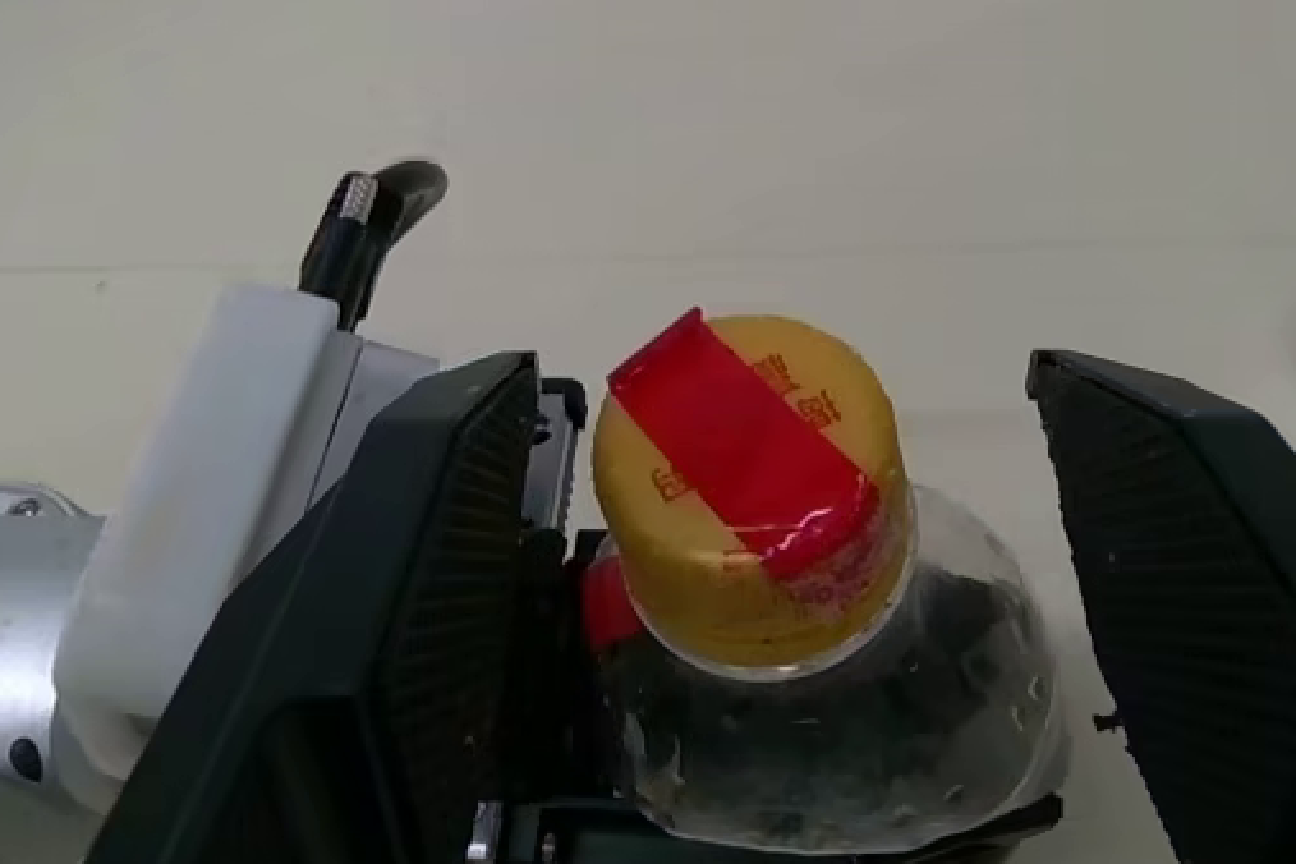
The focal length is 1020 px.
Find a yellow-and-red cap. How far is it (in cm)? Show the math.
Pixel: (750, 479)
Edges: (752, 318), (752, 665)
Apparent size = 665 - 318 = 347 px
True size ~ 3.3 cm
Depth = focal length * true size / apparent size = 1020 * 3.3 / 347 = 9.7 cm
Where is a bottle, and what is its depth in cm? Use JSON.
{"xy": [809, 655], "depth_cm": 9.8}
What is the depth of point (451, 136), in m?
0.446
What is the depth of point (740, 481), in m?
0.090
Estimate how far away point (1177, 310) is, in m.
0.289
